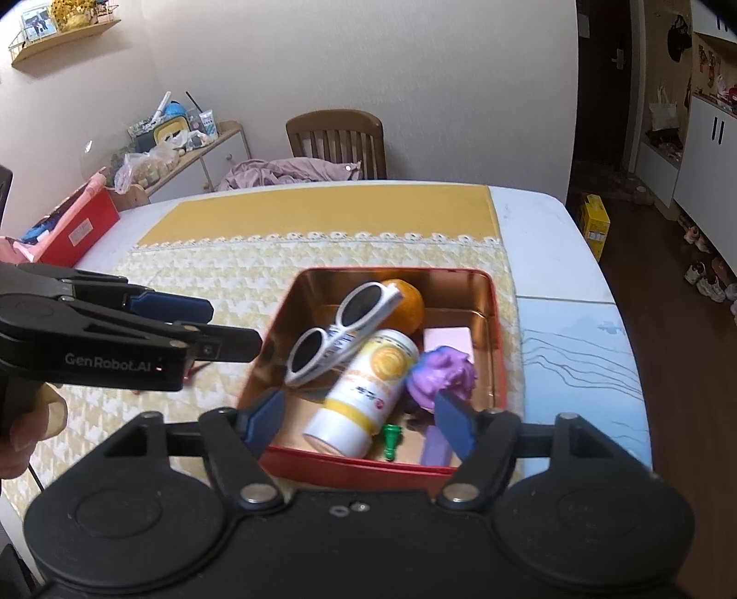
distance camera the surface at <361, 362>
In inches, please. I'd estimate 10.0 inches.
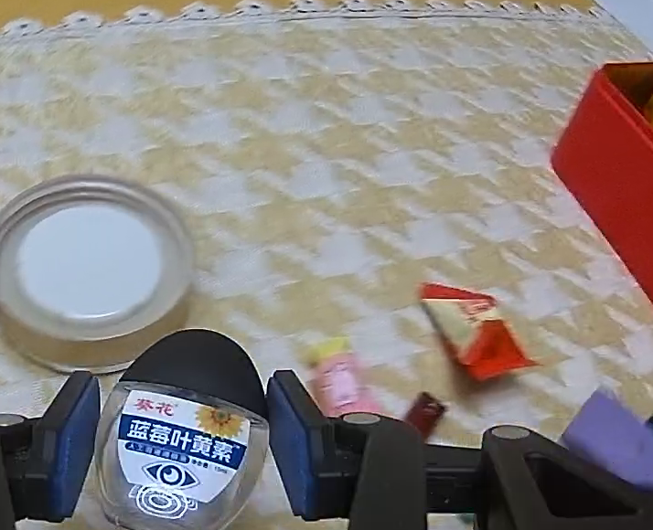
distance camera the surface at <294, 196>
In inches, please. I'd estimate 12.2 inches.
